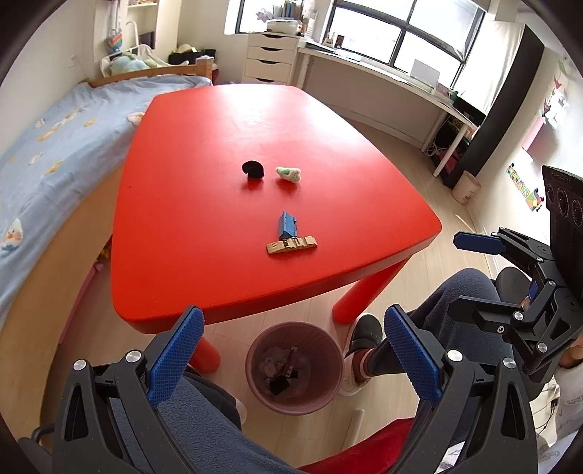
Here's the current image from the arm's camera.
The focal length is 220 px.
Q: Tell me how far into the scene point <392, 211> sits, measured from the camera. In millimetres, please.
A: About 335 millimetres.
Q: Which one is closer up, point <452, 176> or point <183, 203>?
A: It's point <183, 203>.
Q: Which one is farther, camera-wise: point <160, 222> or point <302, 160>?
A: Point <302, 160>.
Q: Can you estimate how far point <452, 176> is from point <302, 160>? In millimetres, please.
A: My estimate is 1706 millimetres.
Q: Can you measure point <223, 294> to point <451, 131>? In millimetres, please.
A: I'd say 2208 millimetres.
